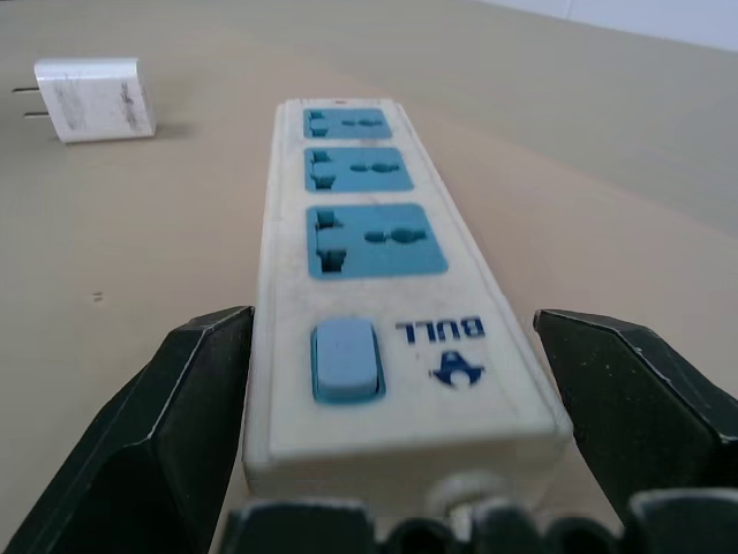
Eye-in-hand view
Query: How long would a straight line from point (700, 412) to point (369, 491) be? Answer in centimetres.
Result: approx 4.9 centimetres
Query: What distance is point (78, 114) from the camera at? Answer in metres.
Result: 0.214 metres from the camera.
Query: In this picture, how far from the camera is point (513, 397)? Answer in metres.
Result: Close to 0.081 metres.
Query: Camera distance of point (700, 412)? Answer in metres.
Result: It's roughly 0.059 metres from the lens.
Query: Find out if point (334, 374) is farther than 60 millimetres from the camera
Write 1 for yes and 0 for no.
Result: 1
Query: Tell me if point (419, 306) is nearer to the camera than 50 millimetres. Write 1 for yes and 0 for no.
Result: 0
